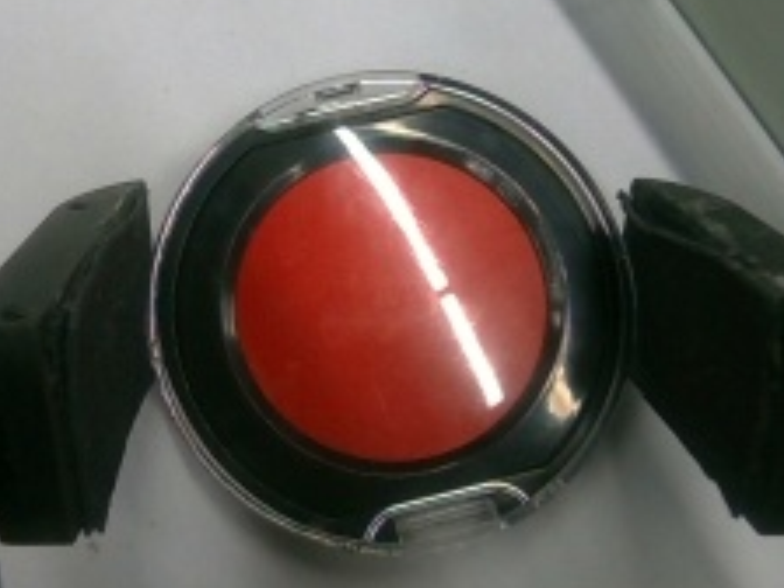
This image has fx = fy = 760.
Would the red disc make it through a 50 millimeters-wide passage?
Options: No | Yes
-> Yes
